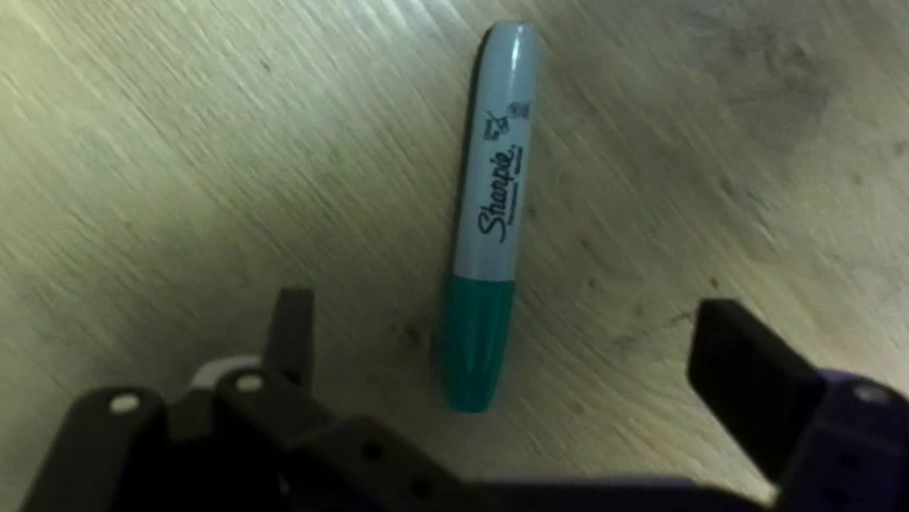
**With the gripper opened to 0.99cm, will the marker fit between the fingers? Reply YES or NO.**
NO.

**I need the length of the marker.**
13.4cm.

